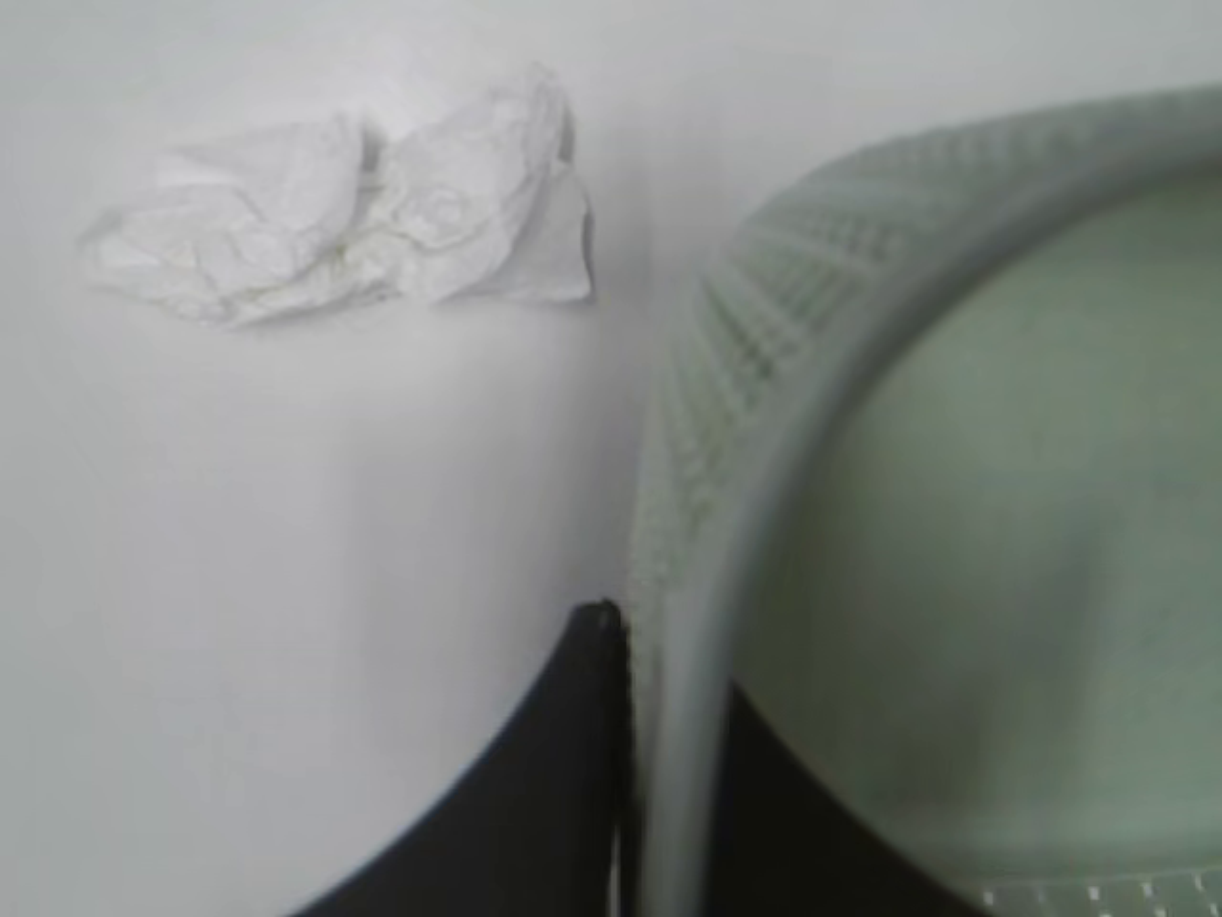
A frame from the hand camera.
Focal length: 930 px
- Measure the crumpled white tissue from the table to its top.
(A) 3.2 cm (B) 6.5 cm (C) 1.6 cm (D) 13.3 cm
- A
